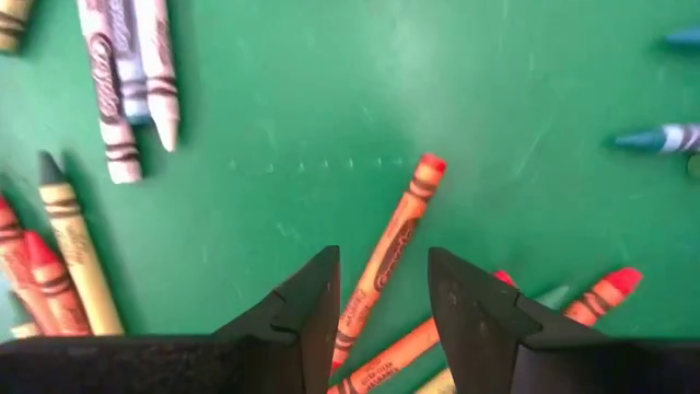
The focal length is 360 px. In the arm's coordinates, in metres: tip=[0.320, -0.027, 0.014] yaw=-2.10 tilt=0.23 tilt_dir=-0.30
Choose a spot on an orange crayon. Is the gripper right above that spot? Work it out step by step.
Orange crayon: pixel (391, 254)
Going straight down, the gripper lands at: (384, 251)
Error right in the image ≈ 0.003 m
Error up in the image ≈ -0.001 m
Image right, in the arm's axes = (cos(yaw), sin(yaw)) = (cos(-2.10), sin(-2.10)) = (-0.505, -0.863)
Image up, in the arm's axes = (-sin(yaw), cos(yaw)) = (0.863, -0.505)
Move = error right × image right + error up × image up = 0.003 × (-0.505, -0.863) + (-0.001) × (0.863, -0.505) = (-0.002, -0.002) m
New position = tip + move = (0.320, -0.027) + (-0.002, -0.002) = (0.318, -0.029) m
Length of the move = √((-0.002)² + (-0.002)²) = 0.003 m
Lined up (within 0.02 m)? 0.003 < 0.02, so yes
